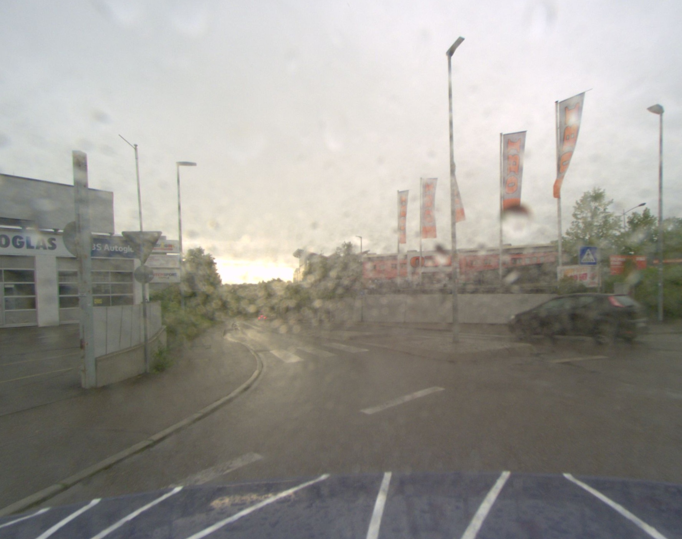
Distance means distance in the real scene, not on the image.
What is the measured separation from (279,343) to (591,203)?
108 feet

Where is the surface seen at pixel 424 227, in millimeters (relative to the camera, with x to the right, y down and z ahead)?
(6378, -3153, 25881)

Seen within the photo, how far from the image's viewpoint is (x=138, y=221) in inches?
586

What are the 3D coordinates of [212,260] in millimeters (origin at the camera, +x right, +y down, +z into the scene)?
(-23541, -1401, 70341)

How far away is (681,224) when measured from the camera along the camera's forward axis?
3736 centimetres

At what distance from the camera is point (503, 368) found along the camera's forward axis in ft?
22.5

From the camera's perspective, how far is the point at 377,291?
3308 centimetres

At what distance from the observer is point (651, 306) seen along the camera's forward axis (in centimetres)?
865

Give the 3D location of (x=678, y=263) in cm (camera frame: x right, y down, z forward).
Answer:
(1797, -37, 1635)

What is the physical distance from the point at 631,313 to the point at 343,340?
1033 cm

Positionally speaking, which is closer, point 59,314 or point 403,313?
point 59,314

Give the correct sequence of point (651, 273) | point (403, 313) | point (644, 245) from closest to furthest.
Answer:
point (651, 273), point (403, 313), point (644, 245)

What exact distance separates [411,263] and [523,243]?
29012 mm

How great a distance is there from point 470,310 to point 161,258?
99.4 feet

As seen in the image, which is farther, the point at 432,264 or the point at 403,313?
the point at 432,264

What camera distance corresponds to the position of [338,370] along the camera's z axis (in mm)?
8336

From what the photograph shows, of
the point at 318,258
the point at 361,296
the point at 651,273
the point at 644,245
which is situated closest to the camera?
the point at 651,273

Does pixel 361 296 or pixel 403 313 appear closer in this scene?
pixel 403 313

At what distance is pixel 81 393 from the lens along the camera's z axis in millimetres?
6288

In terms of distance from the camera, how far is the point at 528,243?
242 feet

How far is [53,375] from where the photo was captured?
8094mm

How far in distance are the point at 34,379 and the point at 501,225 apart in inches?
736

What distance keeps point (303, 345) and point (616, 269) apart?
1553 cm
